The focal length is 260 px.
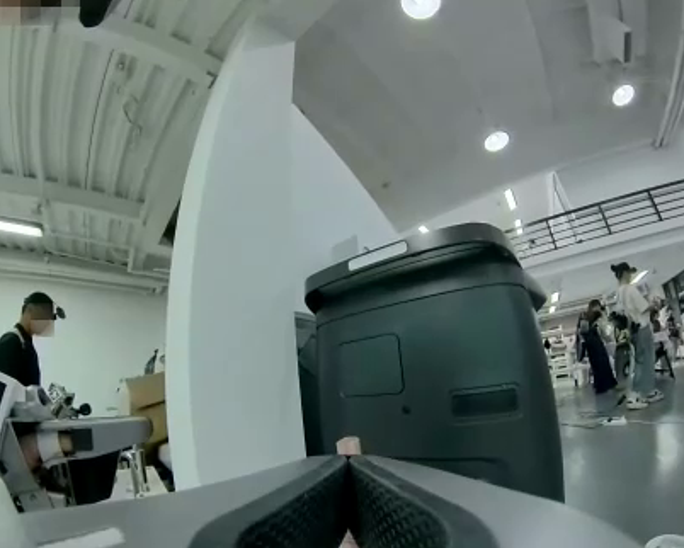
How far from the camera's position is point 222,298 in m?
0.475

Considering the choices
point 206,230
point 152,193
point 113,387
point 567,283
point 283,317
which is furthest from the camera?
point 567,283

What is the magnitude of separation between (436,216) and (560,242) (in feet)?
9.163

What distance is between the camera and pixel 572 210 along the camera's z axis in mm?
3958

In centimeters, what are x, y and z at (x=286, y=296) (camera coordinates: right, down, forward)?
(-13.0, 5.2, 59.7)

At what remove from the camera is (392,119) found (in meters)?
4.362

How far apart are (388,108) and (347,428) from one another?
16.211 ft

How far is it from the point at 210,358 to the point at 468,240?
51.1 centimetres

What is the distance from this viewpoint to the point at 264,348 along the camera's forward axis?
50.4 cm

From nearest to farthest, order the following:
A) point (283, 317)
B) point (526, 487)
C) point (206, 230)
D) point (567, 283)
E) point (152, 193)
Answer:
1. point (526, 487)
2. point (206, 230)
3. point (283, 317)
4. point (152, 193)
5. point (567, 283)

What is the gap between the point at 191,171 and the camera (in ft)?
2.247

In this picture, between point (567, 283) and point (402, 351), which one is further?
point (567, 283)

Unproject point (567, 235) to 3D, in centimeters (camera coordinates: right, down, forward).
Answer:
(444.7, -95.7, 421.4)

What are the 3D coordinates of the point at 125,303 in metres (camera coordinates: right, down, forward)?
(-3.251, 0.309, 3.204)

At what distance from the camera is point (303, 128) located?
267.3 cm

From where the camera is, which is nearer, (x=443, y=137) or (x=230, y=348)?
(x=230, y=348)

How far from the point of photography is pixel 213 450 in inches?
13.69

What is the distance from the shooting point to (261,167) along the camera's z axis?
682 mm

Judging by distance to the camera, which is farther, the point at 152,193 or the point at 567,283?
the point at 567,283

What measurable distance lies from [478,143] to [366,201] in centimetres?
320.5

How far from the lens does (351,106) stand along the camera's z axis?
4.106 m

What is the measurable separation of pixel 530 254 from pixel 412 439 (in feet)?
19.204

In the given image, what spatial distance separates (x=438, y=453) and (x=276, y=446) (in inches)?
12.49
